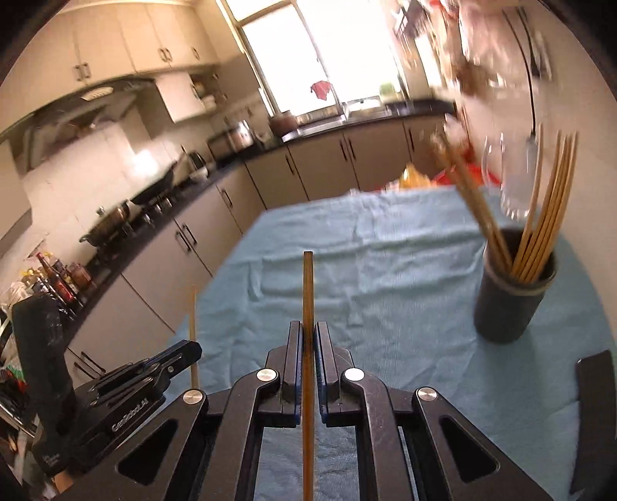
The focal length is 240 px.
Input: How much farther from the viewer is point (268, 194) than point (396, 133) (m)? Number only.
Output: 0.550
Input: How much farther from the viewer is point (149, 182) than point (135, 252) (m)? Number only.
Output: 0.543
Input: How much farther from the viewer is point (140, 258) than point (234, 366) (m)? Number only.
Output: 0.559
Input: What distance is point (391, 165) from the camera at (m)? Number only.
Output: 1.275
